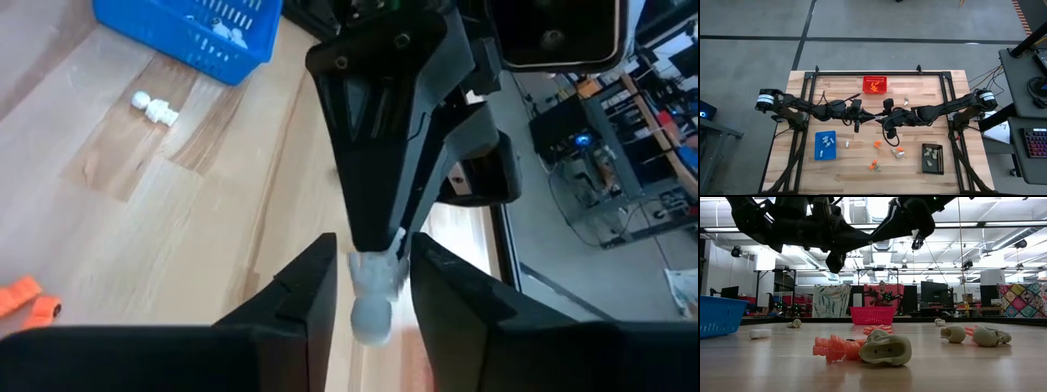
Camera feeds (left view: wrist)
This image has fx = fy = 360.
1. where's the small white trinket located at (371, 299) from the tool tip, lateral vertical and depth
Left by 0.3cm, down by 0.9cm, back by 1.0cm.
